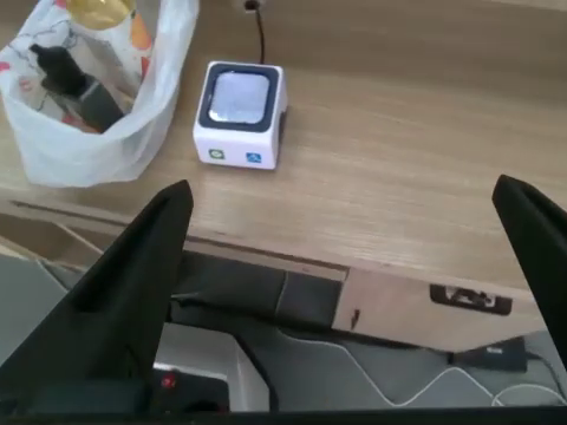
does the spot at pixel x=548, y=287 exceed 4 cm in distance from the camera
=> Yes.
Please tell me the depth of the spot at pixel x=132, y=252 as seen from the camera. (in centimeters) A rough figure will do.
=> 10 cm.
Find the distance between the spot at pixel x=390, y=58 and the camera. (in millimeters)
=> 536 mm.
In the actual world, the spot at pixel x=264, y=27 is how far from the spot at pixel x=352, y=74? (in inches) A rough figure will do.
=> 6 in.
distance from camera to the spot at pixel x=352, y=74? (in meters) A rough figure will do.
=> 0.52 m.
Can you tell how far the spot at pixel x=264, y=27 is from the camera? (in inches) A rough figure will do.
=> 23 in.
